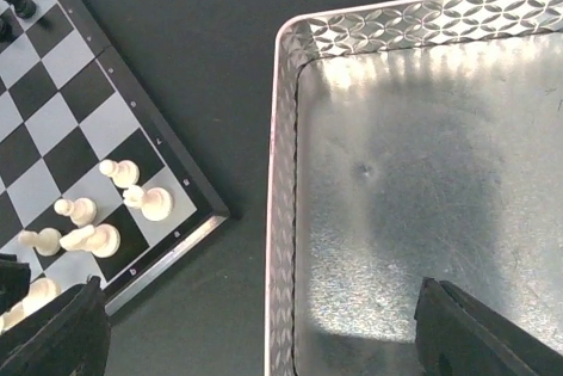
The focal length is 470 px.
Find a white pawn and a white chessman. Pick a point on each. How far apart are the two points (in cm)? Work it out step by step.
White pawn: pixel (81, 210), depth ≈ 26.1 cm
White chessman: pixel (124, 173), depth ≈ 25.8 cm
Difference in the image plane ≈ 3.3 cm
Depth difference = 26.1 - 25.8 = 0.3 cm
Total distance = sqrt(difference in the image plane^2 + depth difference^2) = sqrt(3.3^2 + 0.3^2) = 3.3 cm
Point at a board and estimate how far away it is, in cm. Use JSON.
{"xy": [50, 103], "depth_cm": 30.2}
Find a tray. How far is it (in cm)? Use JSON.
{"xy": [463, 156], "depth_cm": 22.3}
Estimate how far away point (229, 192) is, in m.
0.26
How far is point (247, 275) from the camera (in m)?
0.24
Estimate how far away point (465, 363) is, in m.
0.07
